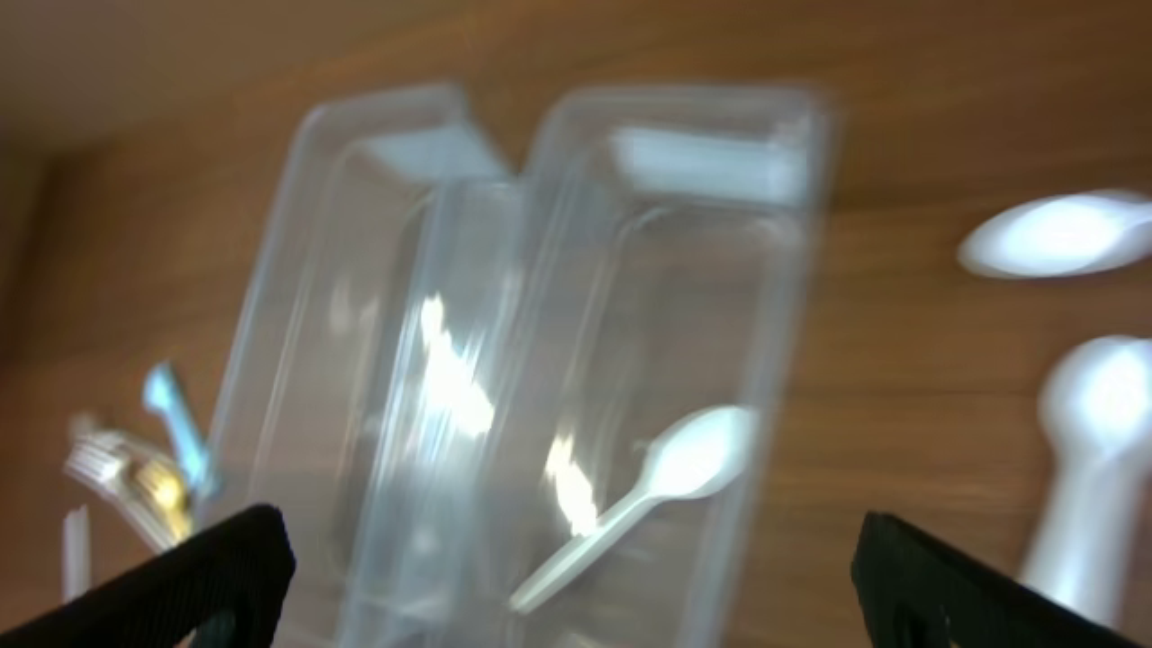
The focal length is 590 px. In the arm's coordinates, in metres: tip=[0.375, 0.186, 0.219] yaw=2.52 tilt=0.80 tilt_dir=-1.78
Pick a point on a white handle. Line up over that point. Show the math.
White handle: at (585, 548)
Spot straight below the gripper: (747, 509)
Error right in the picture ≈ -0.090 m
Error up in the picture ≈ -0.022 m
Picture right, in the arm's axes = (cos(yaw), sin(yaw)) = (cos(2.52), sin(2.52)) = (-0.813, 0.582)
Picture up, in the arm's axes = (-sin(yaw), cos(yaw)) = (-0.582, -0.813)
Move = error right × picture right + error up × picture up = -0.090 × (-0.813, 0.582) + (-0.022) × (-0.582, -0.813) = (0.086, -0.034) m
Target = tip + move = (0.375, 0.186) + (0.086, -0.034) = (0.461, 0.152) m
Distance to move = √(0.086² + (-0.034)²) = 0.092 m
Already lined up (within 0.02 m)? 0.092 ≥ 0.02, so no
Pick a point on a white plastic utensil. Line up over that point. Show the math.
White plastic utensil: at (697, 456)
Spot straight below the gripper: (747, 509)
Error right in the picture ≈ -0.023 m
Error up in the picture ≈ 0.028 m
Picture right, in the arm's axes = (cos(yaw), sin(yaw)) = (cos(2.52), sin(2.52)) = (-0.813, 0.582)
Picture up, in the arm's axes = (-sin(yaw), cos(yaw)) = (-0.582, -0.813)
Move = error right × picture right + error up × picture up = -0.023 × (-0.813, 0.582) + 0.028 × (-0.582, -0.813) = (0.002, -0.036) m
Target = tip + move = (0.375, 0.186) + (0.002, -0.036) = (0.377, 0.150) m
Distance to move = √(0.002² + (-0.036)²) = 0.036 m
Already lined up (within 0.02 m)? 0.036 ≥ 0.02, so no
